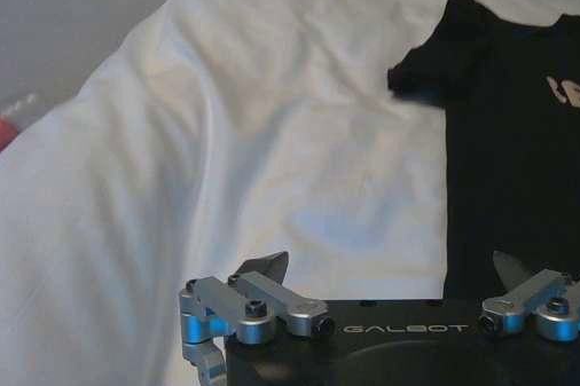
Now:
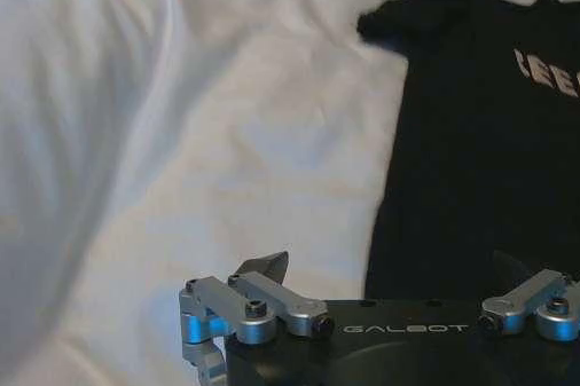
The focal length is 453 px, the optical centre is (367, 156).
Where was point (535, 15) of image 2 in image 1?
[562, 38]
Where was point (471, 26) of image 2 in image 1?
[500, 63]
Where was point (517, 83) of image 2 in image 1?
[555, 112]
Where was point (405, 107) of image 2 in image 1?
[451, 165]
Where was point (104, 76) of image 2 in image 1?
[159, 185]
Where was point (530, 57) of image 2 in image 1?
[564, 83]
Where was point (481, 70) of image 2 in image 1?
[520, 108]
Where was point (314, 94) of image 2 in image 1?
[360, 167]
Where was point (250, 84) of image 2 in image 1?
[296, 166]
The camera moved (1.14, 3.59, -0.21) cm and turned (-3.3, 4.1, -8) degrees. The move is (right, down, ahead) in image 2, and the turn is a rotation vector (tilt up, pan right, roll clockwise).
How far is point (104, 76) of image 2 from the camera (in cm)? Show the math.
Match in image 1: (159, 185)
Lens distortion: small
Without the rotation = (159, 185) rotated by (3.3, -4.1, 8) degrees = (118, 127)
Parallax in y = 127 - 76 = 51 px
Pixels from centre = 127 - 156 = -29 px
Depth = (focal length * move down - pixels from centre * move ahead) / parallax = (453 * 3.59 - (-29) * (-0.21)) / 51 = (1626.27 - 6.09) / 51 = 1620.18 / 51 = 31.8 cm
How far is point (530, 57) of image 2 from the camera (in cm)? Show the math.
Match in image 1: (564, 83)
Lens distortion: small
Without the rotation = (564, 83) rotated by (3.3, -4.1, 8) degrees = (538, 84)
Parallax in y = 84 - 57 = 27 px
Pixels from centre = 84 - 156 = -72 px
Depth = (focal length * move down - pixels from centre * move ahead) / parallax = (453 * 3.59 - (-72) * (-0.21)) / 27 = (1626.27 - 15.12) / 27 = 1611.15 / 27 = 59.7 cm
